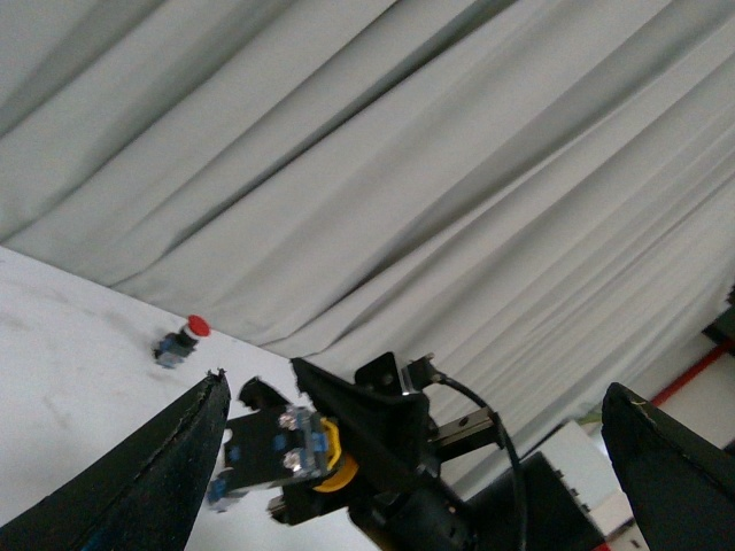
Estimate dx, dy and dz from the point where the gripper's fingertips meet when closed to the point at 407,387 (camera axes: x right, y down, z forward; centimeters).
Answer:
(1.6, 4.7, 19.4)

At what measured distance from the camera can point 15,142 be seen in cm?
45.0

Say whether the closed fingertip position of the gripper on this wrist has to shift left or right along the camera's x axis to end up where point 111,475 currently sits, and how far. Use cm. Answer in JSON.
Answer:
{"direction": "left", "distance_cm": 4.7}

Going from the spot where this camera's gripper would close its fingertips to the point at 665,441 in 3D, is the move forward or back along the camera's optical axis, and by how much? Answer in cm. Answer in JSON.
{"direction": "back", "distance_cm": 2.1}

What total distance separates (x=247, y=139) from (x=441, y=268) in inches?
21.14

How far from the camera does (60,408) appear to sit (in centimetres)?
44.2

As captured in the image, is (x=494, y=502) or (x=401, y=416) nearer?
(x=401, y=416)

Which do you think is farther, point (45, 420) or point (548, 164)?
point (548, 164)

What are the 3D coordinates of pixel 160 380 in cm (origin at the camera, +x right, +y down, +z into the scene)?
(-27.2, 12.9, 59.6)

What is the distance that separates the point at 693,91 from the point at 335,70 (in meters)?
0.94

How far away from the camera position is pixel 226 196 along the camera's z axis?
0.60m

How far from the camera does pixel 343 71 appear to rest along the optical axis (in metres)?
0.55

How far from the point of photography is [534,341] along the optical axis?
150.4 centimetres

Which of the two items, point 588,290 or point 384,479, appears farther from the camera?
point 588,290

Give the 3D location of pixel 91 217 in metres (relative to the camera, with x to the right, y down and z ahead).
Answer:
(-0.328, -0.076, 0.539)

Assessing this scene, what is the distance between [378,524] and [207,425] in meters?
0.19

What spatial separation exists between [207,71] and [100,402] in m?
0.37

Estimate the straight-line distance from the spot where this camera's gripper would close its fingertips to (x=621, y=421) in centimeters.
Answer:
4.5

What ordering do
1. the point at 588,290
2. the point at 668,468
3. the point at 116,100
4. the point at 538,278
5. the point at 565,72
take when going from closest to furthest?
the point at 668,468, the point at 116,100, the point at 565,72, the point at 538,278, the point at 588,290

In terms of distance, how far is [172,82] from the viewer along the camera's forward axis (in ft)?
1.56

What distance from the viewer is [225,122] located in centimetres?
51.1

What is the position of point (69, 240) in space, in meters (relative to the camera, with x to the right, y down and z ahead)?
(-0.365, -0.051, 0.555)

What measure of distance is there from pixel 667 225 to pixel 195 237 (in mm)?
1451

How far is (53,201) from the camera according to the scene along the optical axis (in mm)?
516

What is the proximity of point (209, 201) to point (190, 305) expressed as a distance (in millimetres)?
217

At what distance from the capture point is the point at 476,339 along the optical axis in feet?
3.99

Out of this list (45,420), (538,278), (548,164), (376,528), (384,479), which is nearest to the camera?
(384,479)
